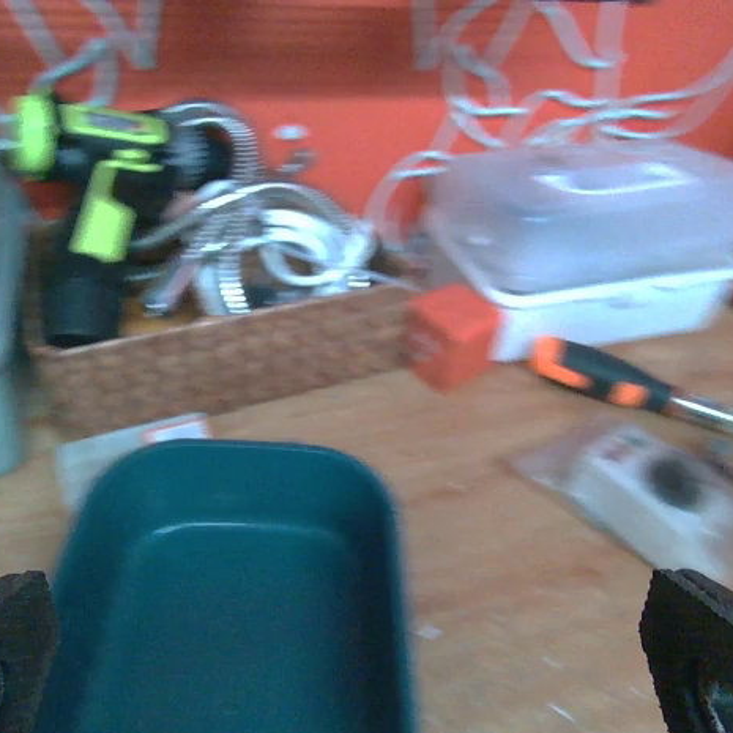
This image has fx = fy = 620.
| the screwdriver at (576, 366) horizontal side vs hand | Right. |
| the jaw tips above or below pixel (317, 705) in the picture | Above. |
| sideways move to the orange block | 0.078 m to the right. |
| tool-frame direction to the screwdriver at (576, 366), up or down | Down. |
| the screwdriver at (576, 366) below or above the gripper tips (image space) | Above. |
